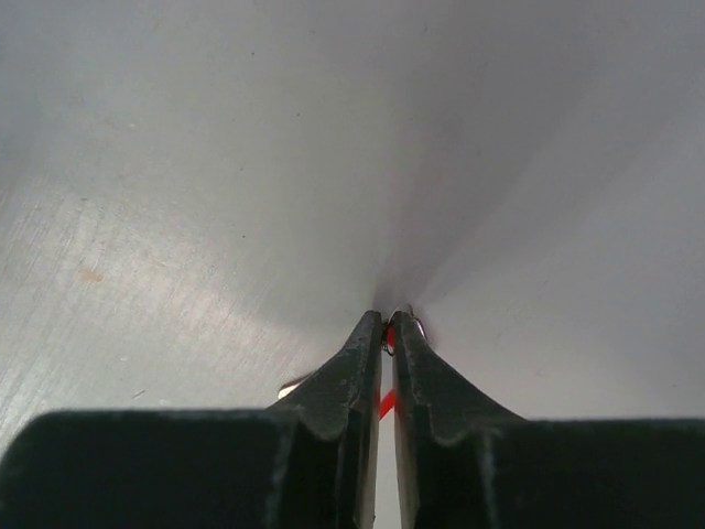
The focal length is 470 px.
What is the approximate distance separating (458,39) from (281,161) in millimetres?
57

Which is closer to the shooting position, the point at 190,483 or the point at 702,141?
the point at 190,483

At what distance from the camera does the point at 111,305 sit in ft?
0.448

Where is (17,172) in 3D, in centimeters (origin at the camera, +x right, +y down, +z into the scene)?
(-7.9, -2.2, 11.9)

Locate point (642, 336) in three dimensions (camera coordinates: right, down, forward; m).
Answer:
(0.116, 0.029, 0.179)

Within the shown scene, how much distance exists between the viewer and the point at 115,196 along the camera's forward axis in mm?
125

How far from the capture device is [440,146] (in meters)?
0.133

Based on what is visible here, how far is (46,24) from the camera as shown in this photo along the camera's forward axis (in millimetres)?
107

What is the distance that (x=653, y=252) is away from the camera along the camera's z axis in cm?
16.2

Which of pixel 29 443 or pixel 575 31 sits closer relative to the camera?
pixel 29 443

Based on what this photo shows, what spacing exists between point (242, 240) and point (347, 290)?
3.5 cm

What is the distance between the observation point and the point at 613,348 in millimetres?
178

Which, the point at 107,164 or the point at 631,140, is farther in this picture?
the point at 631,140

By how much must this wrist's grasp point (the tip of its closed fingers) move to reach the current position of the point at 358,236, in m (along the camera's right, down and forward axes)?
(-0.008, -0.026, -0.009)

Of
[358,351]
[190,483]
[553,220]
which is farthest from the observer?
[553,220]

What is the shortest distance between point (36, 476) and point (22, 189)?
110 millimetres

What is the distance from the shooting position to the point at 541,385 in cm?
17.9

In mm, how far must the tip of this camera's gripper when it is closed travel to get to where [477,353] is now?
41

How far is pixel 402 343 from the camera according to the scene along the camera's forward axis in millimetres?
113

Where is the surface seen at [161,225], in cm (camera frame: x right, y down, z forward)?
(-5.0, -1.0, 13.0)

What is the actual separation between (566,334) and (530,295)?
2.6 cm

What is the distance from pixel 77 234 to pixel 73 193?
11 millimetres

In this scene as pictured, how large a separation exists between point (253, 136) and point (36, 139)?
4.9cm

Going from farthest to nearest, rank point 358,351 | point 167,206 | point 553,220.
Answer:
point 553,220, point 167,206, point 358,351

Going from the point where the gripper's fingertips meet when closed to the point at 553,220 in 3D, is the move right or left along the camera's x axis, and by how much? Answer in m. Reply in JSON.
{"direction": "right", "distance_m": 0.055}

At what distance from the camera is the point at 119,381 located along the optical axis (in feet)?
0.481

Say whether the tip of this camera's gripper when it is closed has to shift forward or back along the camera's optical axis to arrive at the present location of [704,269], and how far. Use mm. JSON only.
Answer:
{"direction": "forward", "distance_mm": 21}
